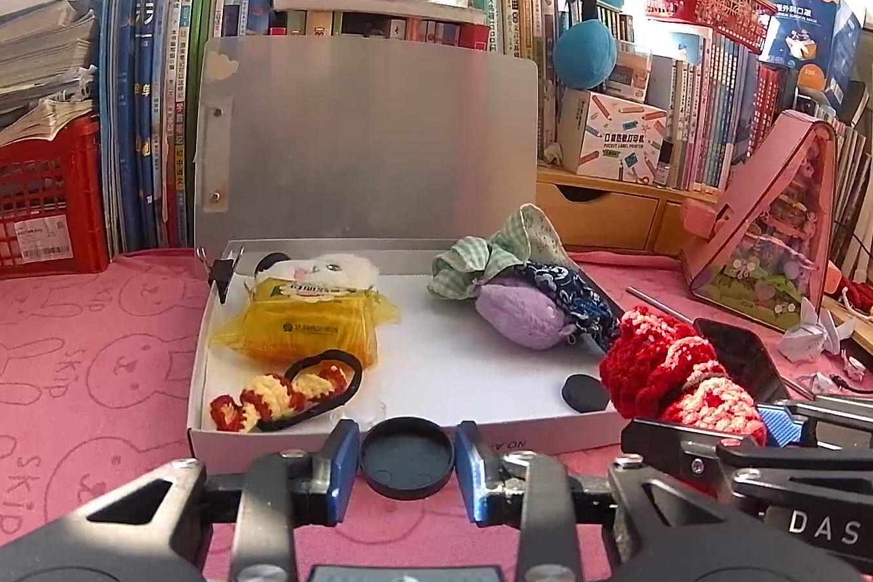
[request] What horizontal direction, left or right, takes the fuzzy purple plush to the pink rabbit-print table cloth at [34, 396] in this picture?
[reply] left
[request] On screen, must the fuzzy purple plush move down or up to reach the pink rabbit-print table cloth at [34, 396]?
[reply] down
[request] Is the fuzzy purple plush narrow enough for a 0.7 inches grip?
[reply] nope
